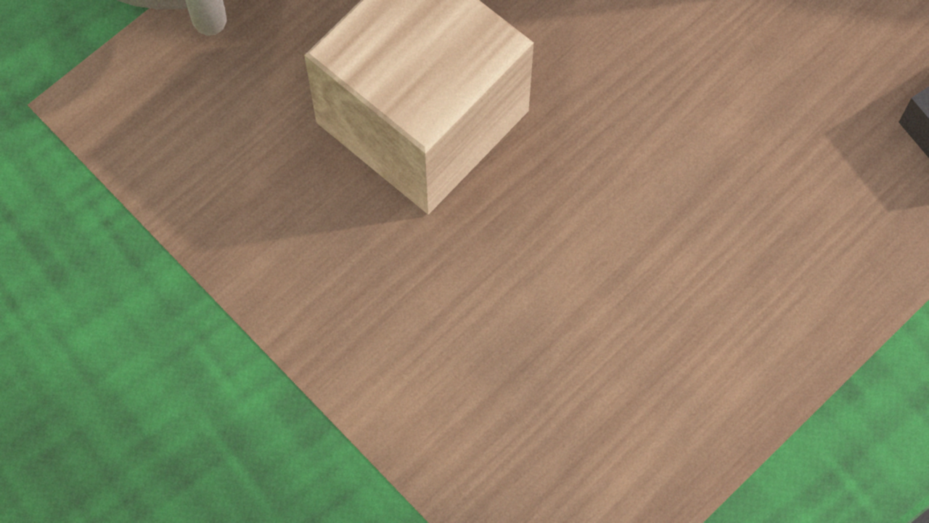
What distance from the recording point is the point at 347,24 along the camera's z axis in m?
0.499

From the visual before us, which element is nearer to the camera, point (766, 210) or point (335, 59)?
point (335, 59)

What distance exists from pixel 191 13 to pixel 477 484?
15.4 cm

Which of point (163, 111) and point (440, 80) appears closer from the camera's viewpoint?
point (440, 80)

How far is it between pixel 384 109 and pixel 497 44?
0.037 metres

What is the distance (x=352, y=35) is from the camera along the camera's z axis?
1.633ft

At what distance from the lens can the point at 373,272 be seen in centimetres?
52.1

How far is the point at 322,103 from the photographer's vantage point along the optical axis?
0.518 metres

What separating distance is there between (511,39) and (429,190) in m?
0.050

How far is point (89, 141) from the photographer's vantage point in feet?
1.760

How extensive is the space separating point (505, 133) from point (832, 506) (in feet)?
0.478

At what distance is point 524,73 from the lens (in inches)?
20.10

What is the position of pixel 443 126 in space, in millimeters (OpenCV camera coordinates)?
(-6, -37, 488)

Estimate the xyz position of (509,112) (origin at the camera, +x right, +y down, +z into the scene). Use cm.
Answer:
(1.3, -4.4, 52.4)

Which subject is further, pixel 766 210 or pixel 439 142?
pixel 766 210

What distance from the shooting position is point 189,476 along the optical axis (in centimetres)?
49.9

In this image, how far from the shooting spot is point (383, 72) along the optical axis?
1.620 feet
